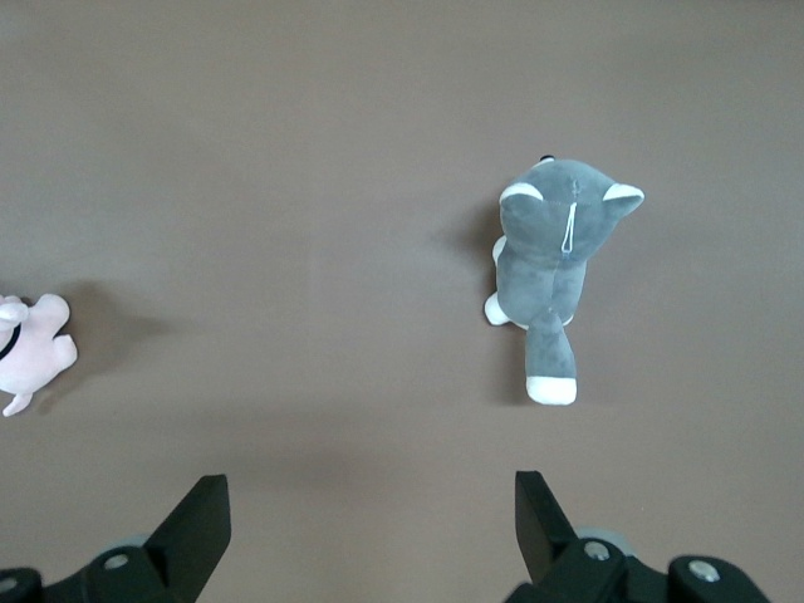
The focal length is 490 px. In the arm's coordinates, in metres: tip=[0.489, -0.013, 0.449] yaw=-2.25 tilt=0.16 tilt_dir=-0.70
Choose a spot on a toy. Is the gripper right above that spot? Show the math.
Toy: pixel (562, 207)
Going straight down, the gripper lands at: (392, 365)
Offset right in the picture: about 0.168 m
Offset up in the picture: about 0.163 m
Picture right, in the arm's axes = (cos(yaw), sin(yaw)) = (cos(-2.25), sin(-2.25)) = (-0.628, -0.778)
Picture up, in the arm's axes = (-sin(yaw), cos(yaw)) = (0.778, -0.628)
Move = offset right * picture right + offset up * picture up = 0.168 * (-0.628, -0.778) + 0.163 * (0.778, -0.628) = (0.021, -0.233) m
Target = tip + move = (0.489, -0.013) + (0.021, -0.233) = (0.510, -0.246) m
Distance to move = sqrt(0.021^2 + (-0.233)^2) = 0.234 m
Lined up (within 0.02 m)? 0.234 >= 0.02, so no
